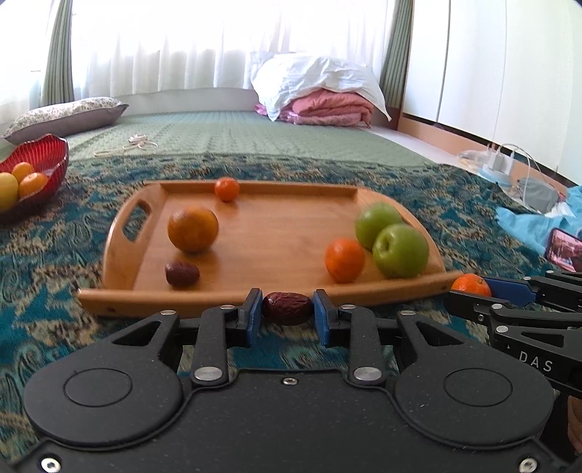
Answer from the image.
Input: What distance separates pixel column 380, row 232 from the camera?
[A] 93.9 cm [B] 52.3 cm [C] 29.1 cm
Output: [C] 29.1 cm
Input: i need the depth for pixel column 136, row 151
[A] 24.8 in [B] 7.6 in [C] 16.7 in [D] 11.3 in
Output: [A] 24.8 in
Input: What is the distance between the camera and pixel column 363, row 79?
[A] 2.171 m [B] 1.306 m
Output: [B] 1.306 m
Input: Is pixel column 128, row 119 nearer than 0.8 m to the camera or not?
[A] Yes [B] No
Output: [B] No
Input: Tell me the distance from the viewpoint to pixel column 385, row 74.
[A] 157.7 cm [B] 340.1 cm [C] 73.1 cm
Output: [A] 157.7 cm
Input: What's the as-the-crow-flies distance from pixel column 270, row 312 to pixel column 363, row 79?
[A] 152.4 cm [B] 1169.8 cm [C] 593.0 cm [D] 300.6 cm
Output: [A] 152.4 cm
